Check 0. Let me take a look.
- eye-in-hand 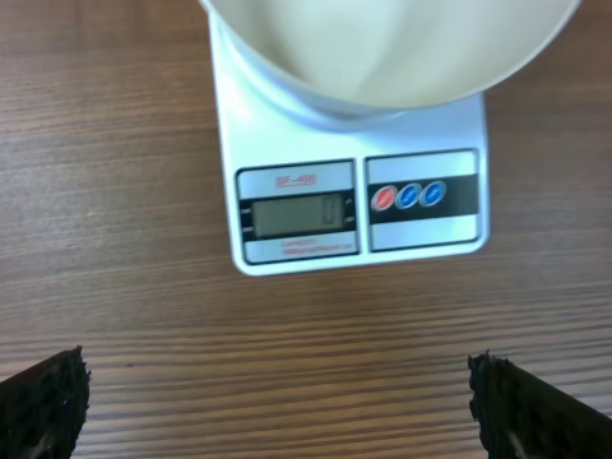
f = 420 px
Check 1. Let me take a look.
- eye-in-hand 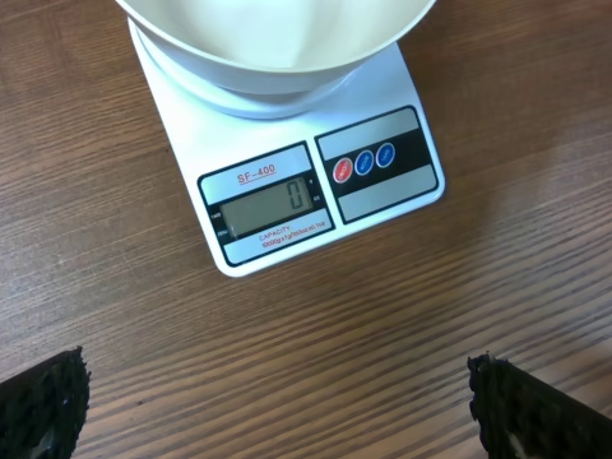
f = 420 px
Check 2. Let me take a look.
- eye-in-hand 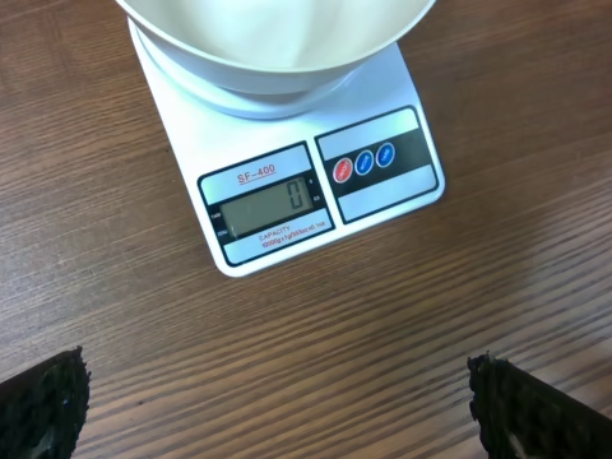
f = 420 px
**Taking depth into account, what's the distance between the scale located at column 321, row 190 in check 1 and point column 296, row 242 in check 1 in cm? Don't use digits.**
three centimetres

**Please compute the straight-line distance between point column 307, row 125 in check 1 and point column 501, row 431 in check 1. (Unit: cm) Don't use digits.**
nineteen centimetres

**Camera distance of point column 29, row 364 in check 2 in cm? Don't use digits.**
twenty-three centimetres

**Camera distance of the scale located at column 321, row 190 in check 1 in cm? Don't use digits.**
twenty-five centimetres

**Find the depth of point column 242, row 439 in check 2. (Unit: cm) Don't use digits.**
twenty-five centimetres

